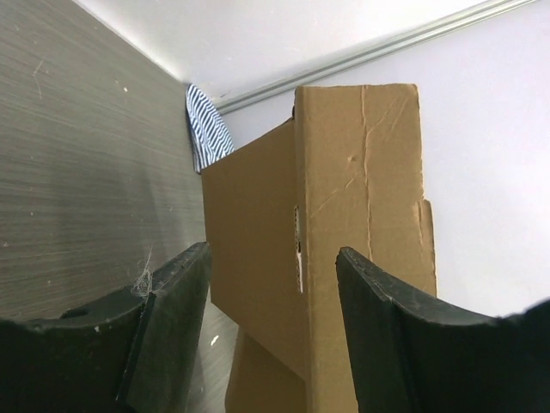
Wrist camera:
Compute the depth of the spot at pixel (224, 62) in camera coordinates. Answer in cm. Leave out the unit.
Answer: 79
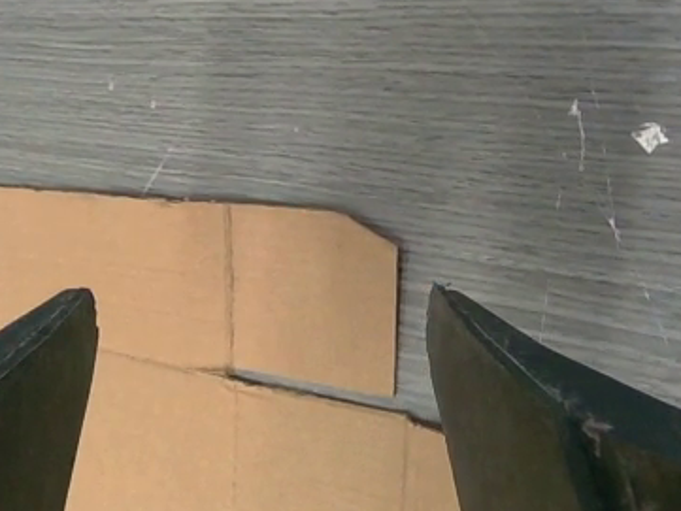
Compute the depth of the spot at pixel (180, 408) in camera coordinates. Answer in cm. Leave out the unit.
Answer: 26
